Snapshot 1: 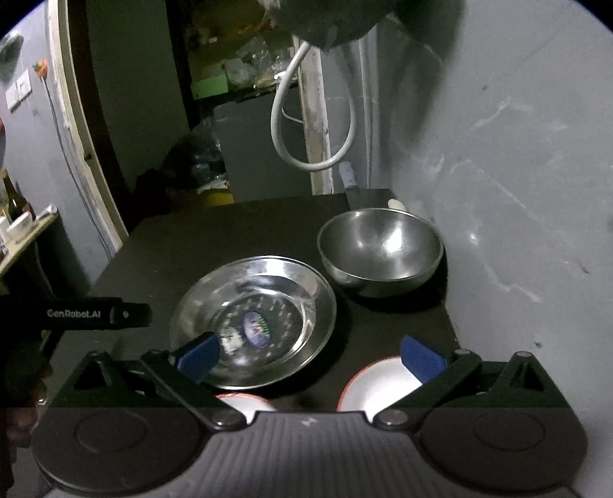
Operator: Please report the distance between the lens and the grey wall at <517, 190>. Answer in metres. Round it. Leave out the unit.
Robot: 0.14
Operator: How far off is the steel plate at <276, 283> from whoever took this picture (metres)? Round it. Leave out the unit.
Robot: 0.30
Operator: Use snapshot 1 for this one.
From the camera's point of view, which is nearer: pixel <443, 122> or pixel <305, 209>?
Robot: pixel <443, 122>
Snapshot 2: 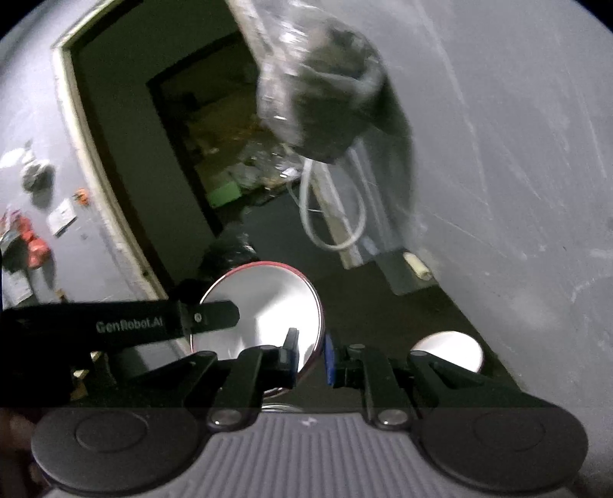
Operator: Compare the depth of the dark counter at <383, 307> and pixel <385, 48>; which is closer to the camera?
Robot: pixel <385, 48>
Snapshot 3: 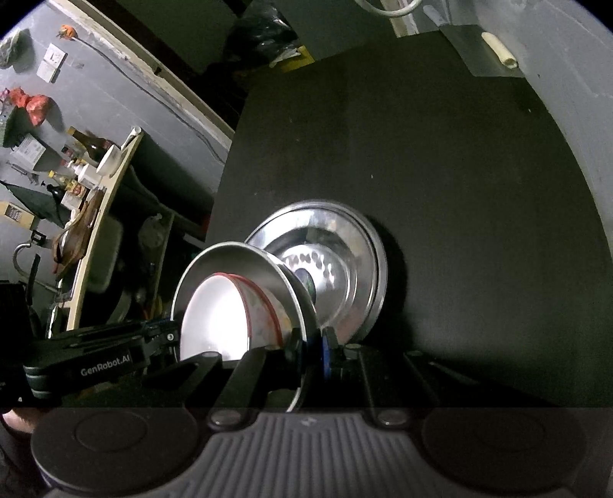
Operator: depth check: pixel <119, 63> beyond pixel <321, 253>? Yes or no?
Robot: yes
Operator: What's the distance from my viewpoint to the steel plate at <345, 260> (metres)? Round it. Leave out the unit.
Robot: 0.26
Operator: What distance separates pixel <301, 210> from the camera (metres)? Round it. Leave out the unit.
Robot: 0.29
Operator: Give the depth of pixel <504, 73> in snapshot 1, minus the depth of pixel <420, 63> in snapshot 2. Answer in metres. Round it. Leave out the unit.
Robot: -0.10
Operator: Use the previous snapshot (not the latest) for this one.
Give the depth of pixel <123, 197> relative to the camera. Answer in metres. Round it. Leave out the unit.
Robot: 0.92
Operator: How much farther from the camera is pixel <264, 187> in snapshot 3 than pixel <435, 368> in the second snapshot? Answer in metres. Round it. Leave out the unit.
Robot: 0.30
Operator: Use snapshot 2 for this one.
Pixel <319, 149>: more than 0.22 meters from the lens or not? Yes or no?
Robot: yes
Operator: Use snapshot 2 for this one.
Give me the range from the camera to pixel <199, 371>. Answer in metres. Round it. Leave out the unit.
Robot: 0.08
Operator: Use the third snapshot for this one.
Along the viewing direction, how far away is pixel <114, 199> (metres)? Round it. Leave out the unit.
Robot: 0.97
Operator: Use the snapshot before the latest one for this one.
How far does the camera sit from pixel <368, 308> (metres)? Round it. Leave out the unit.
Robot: 0.51
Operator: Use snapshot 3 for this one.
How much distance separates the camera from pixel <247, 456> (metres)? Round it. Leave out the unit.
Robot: 0.04
